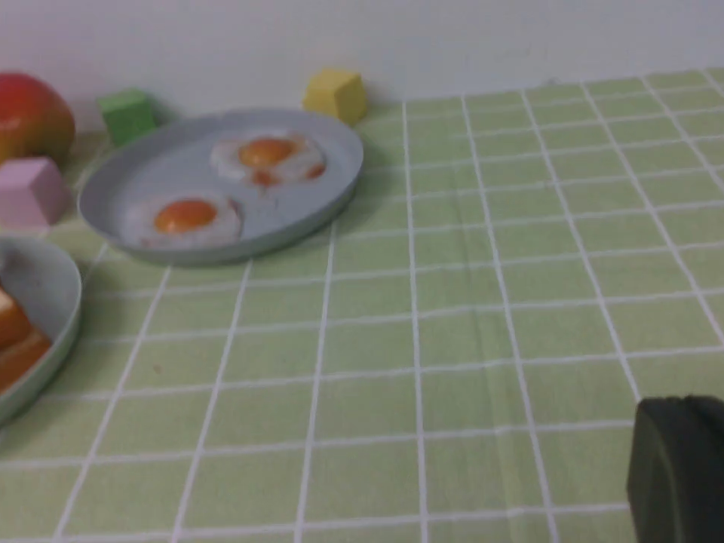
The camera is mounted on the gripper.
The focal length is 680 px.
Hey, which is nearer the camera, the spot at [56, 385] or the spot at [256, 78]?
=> spot at [56, 385]
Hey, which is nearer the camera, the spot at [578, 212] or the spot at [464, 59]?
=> spot at [578, 212]
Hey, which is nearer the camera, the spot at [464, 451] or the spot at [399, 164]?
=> spot at [464, 451]
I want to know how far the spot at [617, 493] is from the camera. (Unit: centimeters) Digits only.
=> 25.5
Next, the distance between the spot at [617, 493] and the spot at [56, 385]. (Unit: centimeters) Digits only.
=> 26.4
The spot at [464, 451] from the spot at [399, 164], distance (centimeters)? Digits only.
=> 25.0
